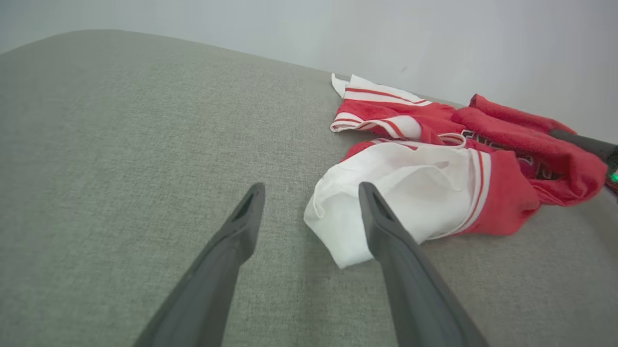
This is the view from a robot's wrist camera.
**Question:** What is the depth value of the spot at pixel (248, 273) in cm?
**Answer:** ~12.8cm.

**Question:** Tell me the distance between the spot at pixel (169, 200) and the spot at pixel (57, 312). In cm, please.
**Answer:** ~7.2cm.

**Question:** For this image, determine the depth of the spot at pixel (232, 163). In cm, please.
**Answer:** ~17.1cm.

